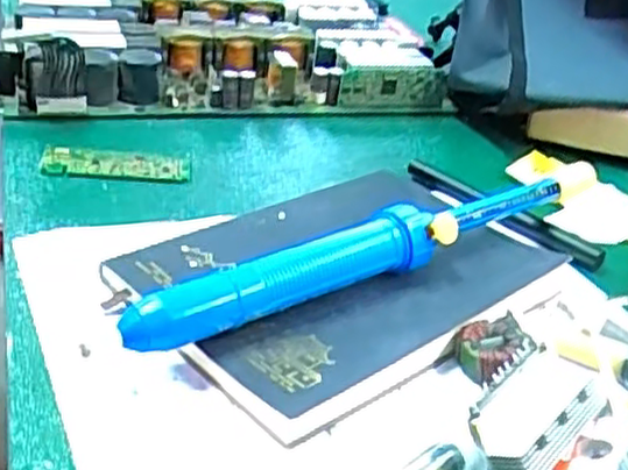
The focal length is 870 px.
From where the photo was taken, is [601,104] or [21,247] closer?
[21,247]

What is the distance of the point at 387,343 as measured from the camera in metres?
0.394

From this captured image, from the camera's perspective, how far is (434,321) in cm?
41.5

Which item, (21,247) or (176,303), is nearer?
(176,303)

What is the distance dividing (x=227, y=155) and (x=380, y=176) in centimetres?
10.7

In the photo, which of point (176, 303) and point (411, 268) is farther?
point (411, 268)

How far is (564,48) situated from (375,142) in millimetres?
152

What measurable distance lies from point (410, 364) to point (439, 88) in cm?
35.4

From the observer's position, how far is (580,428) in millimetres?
363

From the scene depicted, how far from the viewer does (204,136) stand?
24.40 inches

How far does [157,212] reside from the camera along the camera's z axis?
1.621 feet

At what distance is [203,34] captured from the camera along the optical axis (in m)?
0.694

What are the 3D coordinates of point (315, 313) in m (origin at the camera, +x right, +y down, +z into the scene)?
(0.001, 0.038, 0.415)

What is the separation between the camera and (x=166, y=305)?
364 mm

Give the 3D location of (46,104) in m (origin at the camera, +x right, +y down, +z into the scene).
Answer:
(-0.187, -0.091, 0.602)

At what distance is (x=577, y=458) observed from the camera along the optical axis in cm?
35.6

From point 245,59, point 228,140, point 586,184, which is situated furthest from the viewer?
point 245,59

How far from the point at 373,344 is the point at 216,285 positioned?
7.7 centimetres

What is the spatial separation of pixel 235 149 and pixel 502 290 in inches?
9.32

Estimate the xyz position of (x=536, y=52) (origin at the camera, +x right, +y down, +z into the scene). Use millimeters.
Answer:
(162, -133, 630)

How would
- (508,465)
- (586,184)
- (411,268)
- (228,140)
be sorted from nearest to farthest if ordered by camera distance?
(508,465) < (411,268) < (586,184) < (228,140)

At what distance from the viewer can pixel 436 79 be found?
0.693 m

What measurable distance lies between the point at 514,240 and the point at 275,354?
0.599ft
